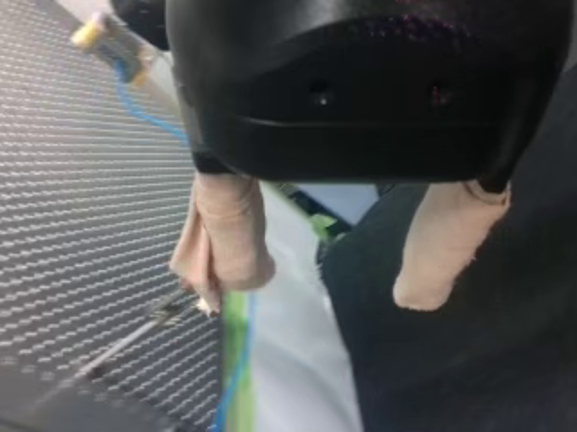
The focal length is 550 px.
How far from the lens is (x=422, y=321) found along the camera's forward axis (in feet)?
3.223

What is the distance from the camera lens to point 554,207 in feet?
2.918

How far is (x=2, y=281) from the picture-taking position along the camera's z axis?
0.544m

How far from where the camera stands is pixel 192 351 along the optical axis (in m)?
0.696

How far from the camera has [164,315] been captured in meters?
0.516

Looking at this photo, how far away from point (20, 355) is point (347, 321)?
0.701 metres

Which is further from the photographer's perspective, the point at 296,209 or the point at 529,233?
the point at 296,209

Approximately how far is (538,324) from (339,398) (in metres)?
0.347

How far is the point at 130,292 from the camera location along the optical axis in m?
0.673

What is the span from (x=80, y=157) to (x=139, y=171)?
0.106 metres

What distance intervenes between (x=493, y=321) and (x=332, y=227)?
52.6 centimetres

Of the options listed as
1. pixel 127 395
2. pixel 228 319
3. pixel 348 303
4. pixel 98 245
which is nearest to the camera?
pixel 127 395

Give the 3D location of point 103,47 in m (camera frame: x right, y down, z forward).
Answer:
(-0.161, -0.147, 0.490)

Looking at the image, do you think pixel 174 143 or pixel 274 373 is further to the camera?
pixel 174 143

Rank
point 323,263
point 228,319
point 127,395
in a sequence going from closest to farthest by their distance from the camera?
point 127,395
point 228,319
point 323,263

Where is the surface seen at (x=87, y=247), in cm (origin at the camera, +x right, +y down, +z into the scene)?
(-23.9, 3.8, 66.1)

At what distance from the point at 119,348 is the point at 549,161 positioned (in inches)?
29.83

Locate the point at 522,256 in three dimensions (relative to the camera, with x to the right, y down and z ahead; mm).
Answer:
(389, 68, 901)

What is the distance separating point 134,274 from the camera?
27.47 inches

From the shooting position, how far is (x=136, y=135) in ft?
2.936

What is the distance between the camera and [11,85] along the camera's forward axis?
728mm

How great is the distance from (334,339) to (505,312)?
326 millimetres
